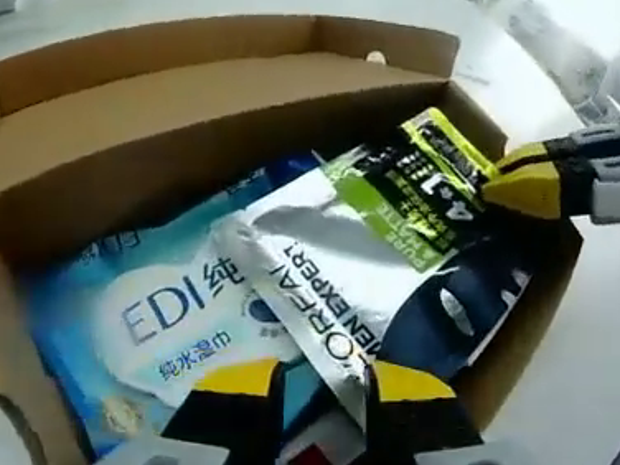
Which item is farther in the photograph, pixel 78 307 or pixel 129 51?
pixel 129 51

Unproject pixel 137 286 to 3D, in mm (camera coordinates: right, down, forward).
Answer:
(-75, 24, 137)

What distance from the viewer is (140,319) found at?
130mm

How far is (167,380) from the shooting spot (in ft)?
0.39

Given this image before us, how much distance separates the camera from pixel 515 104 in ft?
1.58

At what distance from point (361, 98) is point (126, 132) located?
122 mm

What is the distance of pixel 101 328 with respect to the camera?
12.4 centimetres

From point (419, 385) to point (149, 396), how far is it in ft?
0.33

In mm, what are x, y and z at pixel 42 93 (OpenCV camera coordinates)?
(-190, -91, 175)

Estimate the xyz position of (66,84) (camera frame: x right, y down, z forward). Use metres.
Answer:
(-0.176, -0.099, 0.186)

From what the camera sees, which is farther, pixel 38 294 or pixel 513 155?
pixel 513 155

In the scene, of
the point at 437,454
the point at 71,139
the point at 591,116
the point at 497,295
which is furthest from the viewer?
the point at 591,116

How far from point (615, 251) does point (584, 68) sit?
422.5 cm

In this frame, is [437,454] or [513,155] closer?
[437,454]

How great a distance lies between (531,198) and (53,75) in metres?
0.32

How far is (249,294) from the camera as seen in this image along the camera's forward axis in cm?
14.4

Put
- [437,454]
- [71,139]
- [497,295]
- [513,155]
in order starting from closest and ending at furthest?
1. [437,454]
2. [71,139]
3. [497,295]
4. [513,155]

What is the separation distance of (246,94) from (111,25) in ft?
0.83

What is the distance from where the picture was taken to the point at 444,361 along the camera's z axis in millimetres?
135

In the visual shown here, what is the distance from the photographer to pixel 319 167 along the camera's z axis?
0.18 meters

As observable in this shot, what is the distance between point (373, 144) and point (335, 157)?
0.074 feet

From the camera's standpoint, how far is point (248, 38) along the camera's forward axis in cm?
26.2

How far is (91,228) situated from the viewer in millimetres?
129
